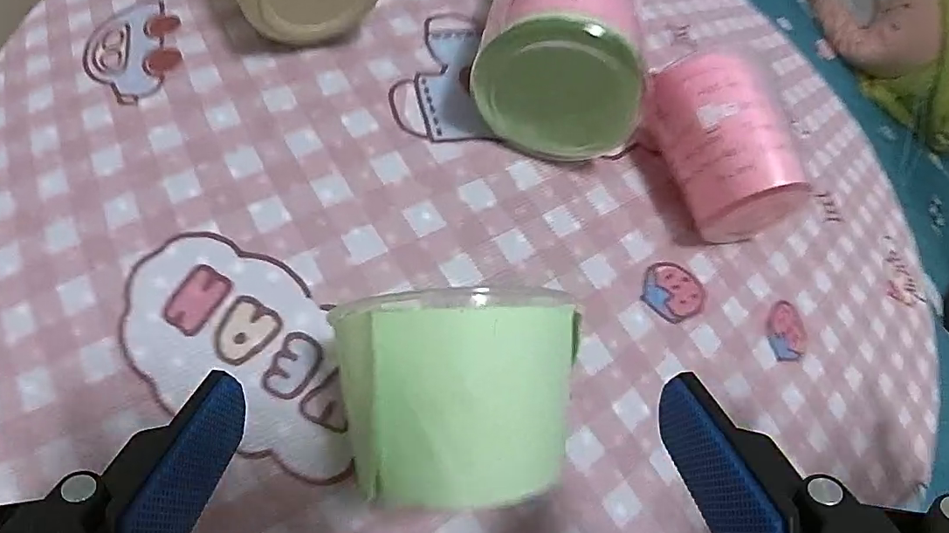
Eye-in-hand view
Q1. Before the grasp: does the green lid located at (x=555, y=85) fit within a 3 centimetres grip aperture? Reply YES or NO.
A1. NO

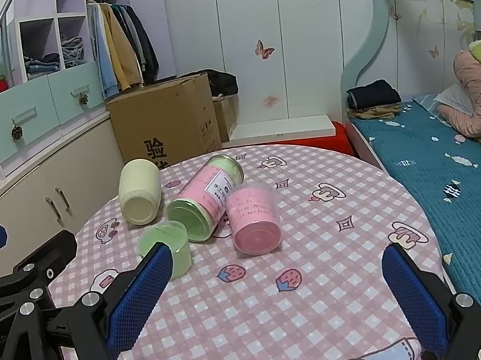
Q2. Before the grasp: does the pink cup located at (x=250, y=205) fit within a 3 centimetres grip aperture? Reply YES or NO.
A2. NO

